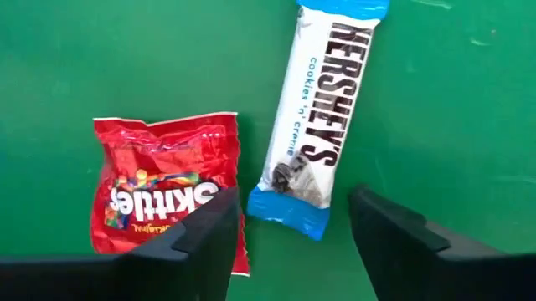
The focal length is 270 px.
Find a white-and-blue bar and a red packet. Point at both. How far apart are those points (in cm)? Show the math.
White-and-blue bar: pixel (311, 118), depth ≈ 9.9 cm
Red packet: pixel (163, 194), depth ≈ 11.8 cm
Difference across the image ≈ 6.9 cm
Depth difference = 11.8 - 9.9 = 1.9 cm
Distance = sqrt(difference across the image^2 + depth difference^2) = sqrt(6.9^2 + 1.9^2) = 7.2 cm
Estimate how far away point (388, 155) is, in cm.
10.4
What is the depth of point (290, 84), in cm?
10.0
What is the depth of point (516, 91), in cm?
9.2
